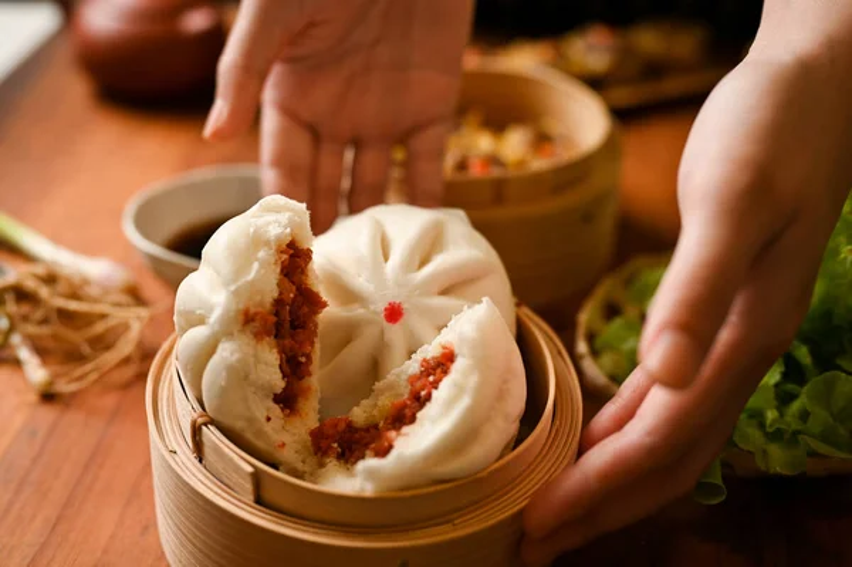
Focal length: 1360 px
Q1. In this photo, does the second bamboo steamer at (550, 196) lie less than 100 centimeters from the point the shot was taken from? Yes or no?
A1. Yes.

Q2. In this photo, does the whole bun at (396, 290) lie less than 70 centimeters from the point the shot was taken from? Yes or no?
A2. Yes.

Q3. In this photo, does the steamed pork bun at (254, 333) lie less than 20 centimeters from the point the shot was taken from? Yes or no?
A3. No.

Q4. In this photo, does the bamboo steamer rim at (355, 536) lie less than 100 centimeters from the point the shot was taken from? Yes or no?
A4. Yes.

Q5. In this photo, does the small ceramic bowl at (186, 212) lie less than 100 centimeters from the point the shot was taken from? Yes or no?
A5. Yes.

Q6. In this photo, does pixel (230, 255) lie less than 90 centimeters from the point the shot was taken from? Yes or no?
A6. Yes.

